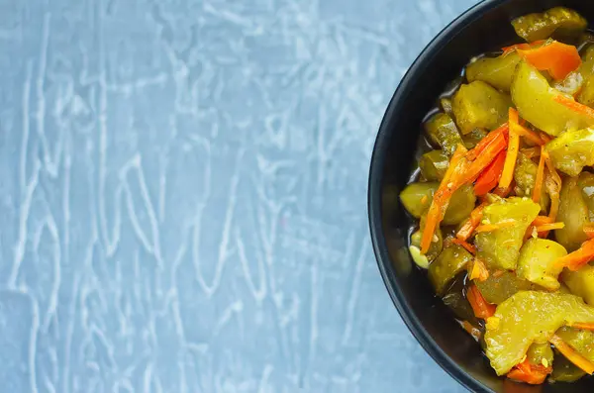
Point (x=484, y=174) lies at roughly 454 millimetres from the camera.
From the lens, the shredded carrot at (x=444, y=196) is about 450 millimetres away.
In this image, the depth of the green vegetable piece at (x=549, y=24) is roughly 462 millimetres.
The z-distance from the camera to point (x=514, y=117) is 448 millimetres.
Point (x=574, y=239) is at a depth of 443 millimetres.
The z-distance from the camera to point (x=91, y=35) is 562 millimetres.
